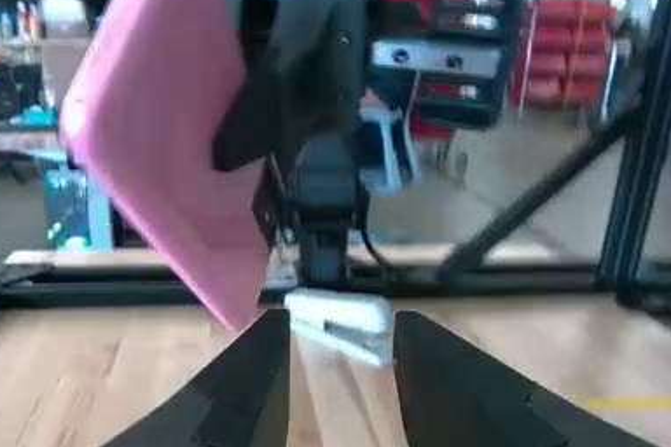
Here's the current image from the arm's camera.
Figure out the distance from the fingertips to the pink phone-like slab at <163, 72>. Answer: approximately 7.5 centimeters
